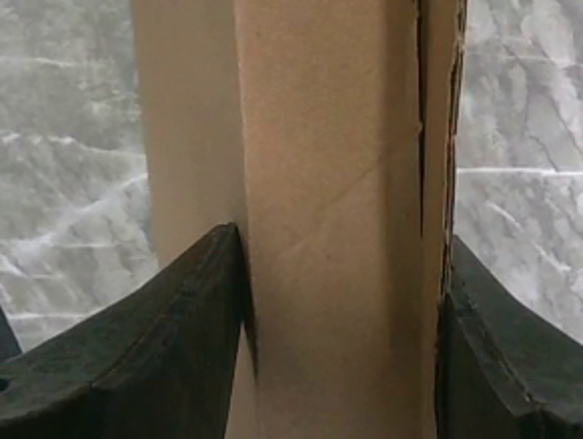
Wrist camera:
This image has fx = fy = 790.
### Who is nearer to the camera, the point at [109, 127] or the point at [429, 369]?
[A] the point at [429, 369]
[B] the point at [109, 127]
[A]

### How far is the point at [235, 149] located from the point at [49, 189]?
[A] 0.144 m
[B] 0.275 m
[A]

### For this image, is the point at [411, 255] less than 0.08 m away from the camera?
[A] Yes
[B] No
[B]

